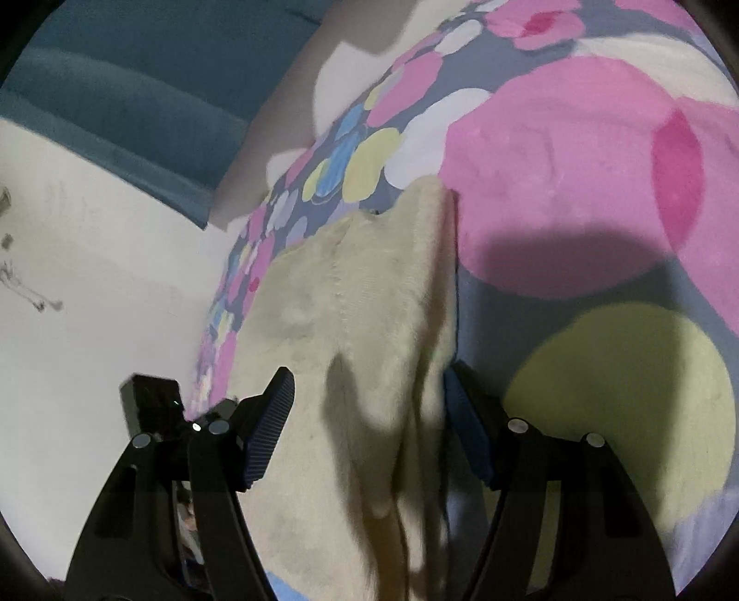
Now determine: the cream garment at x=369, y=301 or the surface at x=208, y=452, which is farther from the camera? The cream garment at x=369, y=301.
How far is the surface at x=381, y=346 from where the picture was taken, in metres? About 0.123 metres.
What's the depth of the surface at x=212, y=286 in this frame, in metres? About 1.128 metres.
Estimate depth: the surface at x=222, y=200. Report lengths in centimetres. About 74.9 centimetres.
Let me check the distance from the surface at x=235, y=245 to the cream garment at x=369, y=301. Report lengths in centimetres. About 85.6 centimetres.
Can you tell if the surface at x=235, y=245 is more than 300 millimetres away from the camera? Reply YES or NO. YES.
